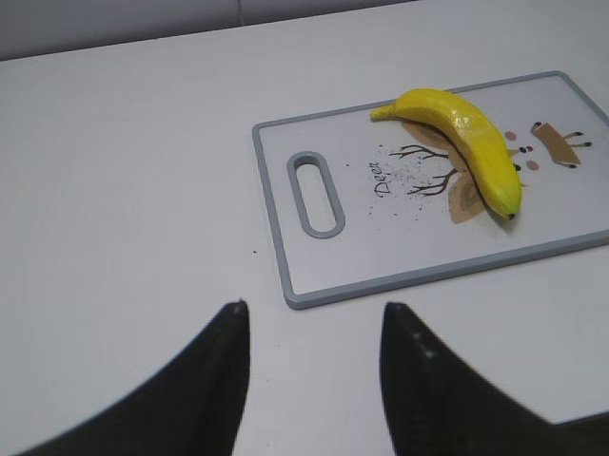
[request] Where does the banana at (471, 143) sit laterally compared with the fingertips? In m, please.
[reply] right 0.15 m
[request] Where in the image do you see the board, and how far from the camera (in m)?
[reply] (381, 256), 0.40 m
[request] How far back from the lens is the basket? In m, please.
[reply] no basket visible
